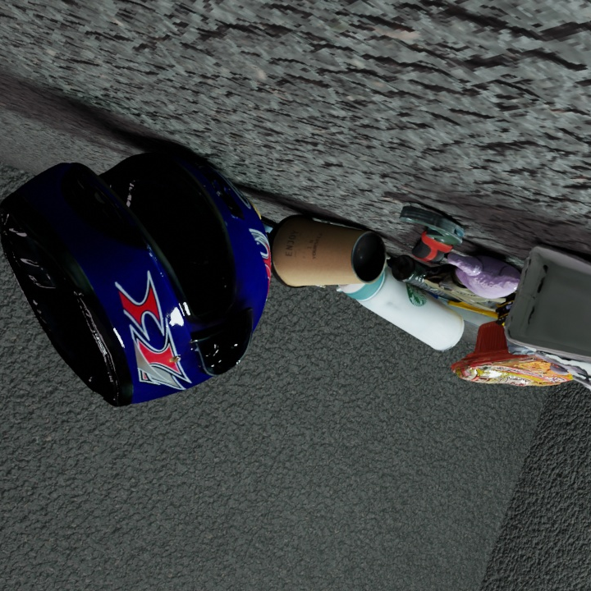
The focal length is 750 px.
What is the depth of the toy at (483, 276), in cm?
74.2
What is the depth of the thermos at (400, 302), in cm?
106.9
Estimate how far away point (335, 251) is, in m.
0.86
